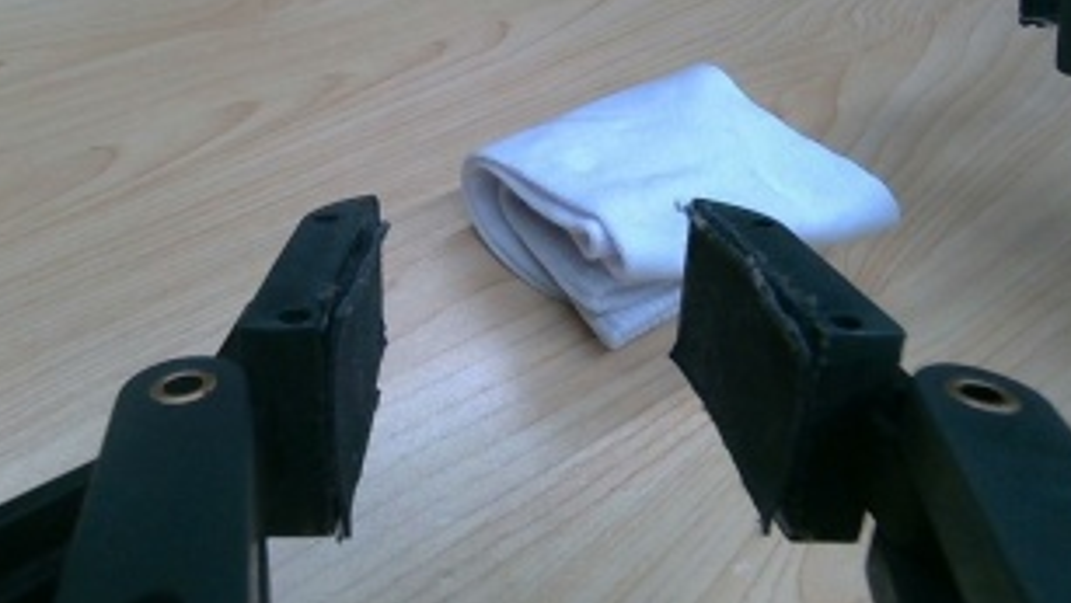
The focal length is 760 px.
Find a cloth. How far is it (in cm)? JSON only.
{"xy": [580, 189], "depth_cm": 19.8}
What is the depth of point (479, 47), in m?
0.315
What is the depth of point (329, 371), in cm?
7.0
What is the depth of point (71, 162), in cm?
24.0
